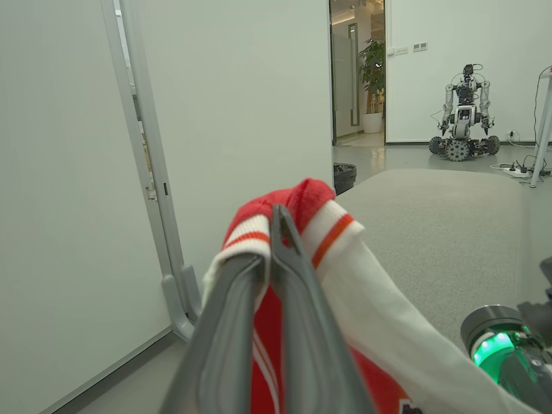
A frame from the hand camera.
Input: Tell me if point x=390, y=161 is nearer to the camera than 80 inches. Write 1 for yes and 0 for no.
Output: 0
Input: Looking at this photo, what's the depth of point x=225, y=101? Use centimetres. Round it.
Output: approximately 89 centimetres
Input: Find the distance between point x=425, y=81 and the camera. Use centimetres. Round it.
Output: approximately 343 centimetres
